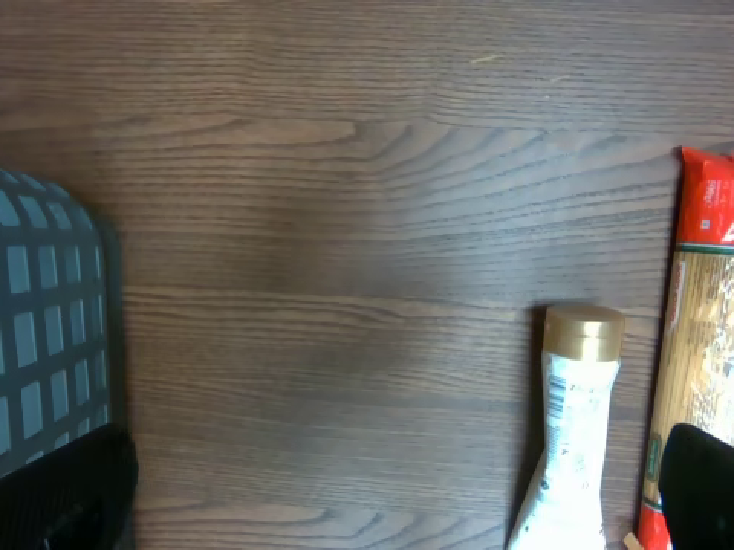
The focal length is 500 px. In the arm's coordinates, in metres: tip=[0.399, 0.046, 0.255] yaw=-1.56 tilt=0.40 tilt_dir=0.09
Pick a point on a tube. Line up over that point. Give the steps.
Tube: at (560, 517)
Going straight down, the gripper lands at: (401, 299)
Error right in the picture ≈ 0.107 m
Error up in the picture ≈ -0.136 m
Picture right, in the arm's axes = (cos(yaw), sin(yaw)) = (cos(-1.56), sin(-1.56)) = (0.011, -1.000)
Picture up, in the arm's axes = (-sin(yaw), cos(yaw)) = (1.000, 0.011)
Move = error right × picture right + error up × picture up = 0.107 × (0.011, -1.000) + (-0.136) × (1.000, 0.011) = (-0.135, -0.108) m
Goal = tip + move = (0.399, 0.046) + (-0.135, -0.108) = (0.264, -0.062) m
Length of the move = √((-0.135)² + (-0.108)²) = 0.173 m
Lined up before the move (within 0.02 m)? 0.173 ≥ 0.02, so no
